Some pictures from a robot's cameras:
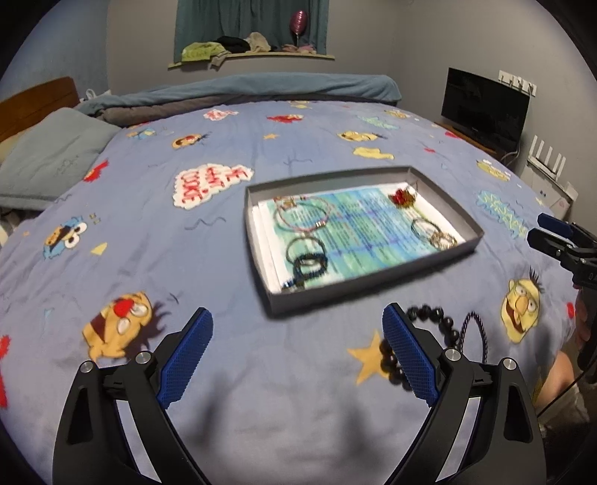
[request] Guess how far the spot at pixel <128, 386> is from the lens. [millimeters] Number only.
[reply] 49
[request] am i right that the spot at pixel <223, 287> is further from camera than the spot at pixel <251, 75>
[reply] no
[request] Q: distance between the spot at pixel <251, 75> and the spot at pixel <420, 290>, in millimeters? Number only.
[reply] 1208
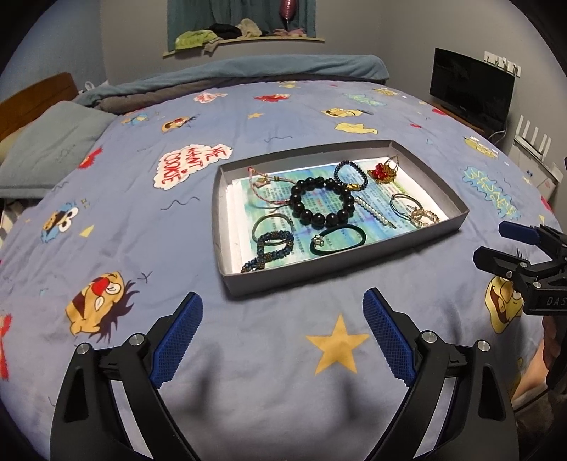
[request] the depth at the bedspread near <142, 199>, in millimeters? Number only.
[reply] 296
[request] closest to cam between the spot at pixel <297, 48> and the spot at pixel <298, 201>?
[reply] spot at pixel <298, 201>
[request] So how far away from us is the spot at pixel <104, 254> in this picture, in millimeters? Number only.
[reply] 223
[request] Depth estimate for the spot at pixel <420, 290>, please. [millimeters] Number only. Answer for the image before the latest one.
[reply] 221
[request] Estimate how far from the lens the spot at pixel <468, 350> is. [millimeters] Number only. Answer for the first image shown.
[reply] 171
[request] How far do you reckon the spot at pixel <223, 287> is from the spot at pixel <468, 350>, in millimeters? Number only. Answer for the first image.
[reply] 268
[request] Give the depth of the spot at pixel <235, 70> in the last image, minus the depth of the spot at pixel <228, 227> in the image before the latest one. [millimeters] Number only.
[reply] 565
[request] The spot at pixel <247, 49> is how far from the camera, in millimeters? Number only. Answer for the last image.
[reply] 1549
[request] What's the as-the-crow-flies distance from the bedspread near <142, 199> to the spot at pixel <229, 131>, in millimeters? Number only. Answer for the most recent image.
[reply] 266
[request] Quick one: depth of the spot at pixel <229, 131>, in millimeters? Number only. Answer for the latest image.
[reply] 459
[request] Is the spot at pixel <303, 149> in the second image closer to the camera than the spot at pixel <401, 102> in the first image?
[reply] yes
